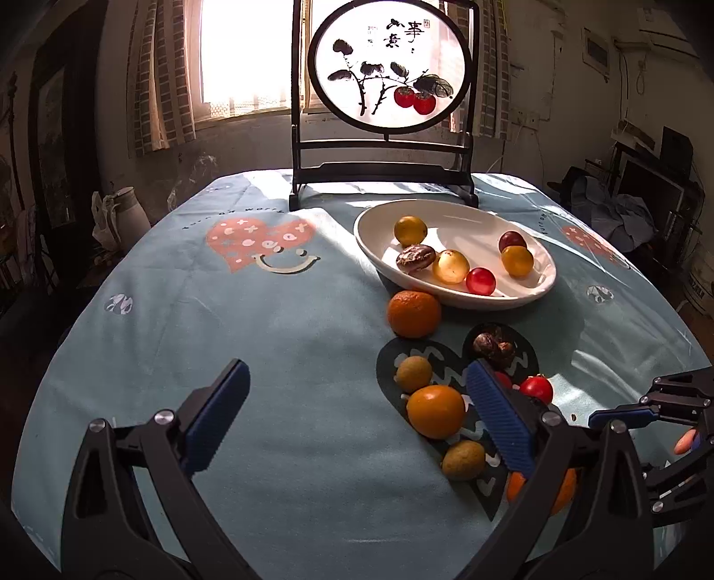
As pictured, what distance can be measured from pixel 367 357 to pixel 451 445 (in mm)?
99

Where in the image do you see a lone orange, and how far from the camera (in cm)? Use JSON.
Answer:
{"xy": [414, 313], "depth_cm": 21.3}

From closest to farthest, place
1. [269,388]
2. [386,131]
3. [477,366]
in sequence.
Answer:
[477,366] < [269,388] < [386,131]

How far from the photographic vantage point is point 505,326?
0.239 meters

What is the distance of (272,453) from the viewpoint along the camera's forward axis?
0.479ft

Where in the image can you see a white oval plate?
(379, 254)

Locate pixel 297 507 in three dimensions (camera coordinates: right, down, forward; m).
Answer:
(-0.035, 0.132, 0.118)

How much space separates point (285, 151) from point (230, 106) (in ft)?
1.055

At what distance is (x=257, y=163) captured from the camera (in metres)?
1.026

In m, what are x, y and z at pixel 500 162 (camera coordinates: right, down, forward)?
(0.666, -0.559, 1.062)

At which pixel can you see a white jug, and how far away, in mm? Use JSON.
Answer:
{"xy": [130, 214], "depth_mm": 661}

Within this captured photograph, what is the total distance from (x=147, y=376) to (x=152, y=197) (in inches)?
50.32

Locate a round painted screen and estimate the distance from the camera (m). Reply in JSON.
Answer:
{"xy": [388, 76], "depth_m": 0.398}

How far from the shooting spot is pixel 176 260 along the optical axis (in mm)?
298

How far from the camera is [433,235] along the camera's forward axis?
1.232 ft

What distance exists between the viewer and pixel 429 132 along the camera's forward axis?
1020mm

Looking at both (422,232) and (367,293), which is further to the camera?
(422,232)

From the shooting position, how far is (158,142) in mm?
723

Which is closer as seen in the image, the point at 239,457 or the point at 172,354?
the point at 239,457

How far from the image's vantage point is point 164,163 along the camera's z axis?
944 mm

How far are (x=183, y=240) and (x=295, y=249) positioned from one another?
6.75 inches
